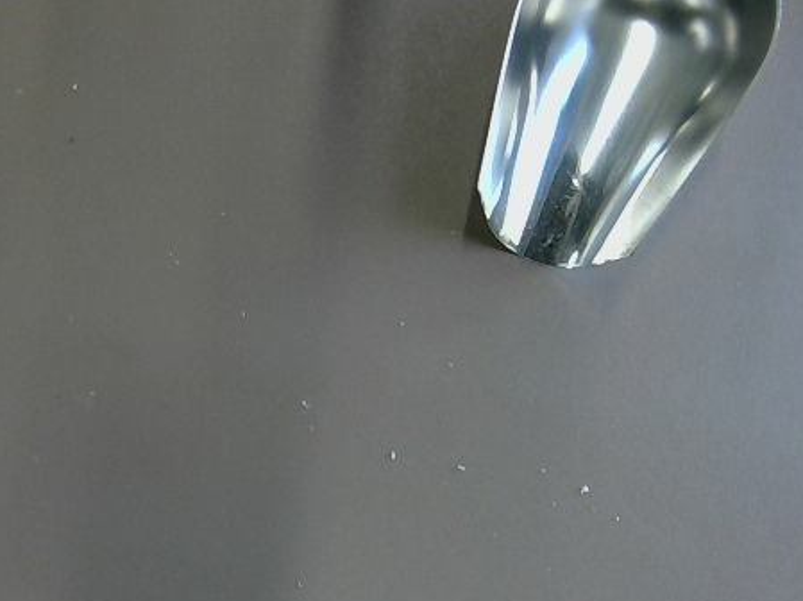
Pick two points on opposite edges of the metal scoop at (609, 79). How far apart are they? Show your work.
Real size ≈ 9.2 cm
Edge pixels: (506, 51), (730, 112)
Size in the image = √((730 − 506)² + (112 − 51)²) = 232 px
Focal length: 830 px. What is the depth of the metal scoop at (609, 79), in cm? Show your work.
Distance from the camera = focal length × real size ÷ size in the image = 830 × 9.2 ÷ 232 = 32.9 cm
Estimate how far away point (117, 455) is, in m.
0.35
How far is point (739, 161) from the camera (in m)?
0.35
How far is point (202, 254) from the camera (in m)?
0.35
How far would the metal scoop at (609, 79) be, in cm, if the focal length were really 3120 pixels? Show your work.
Distance from the camera = focal length × real size ÷ size in the image = 3120 × 9.2 ÷ 232 = 123.7 cm
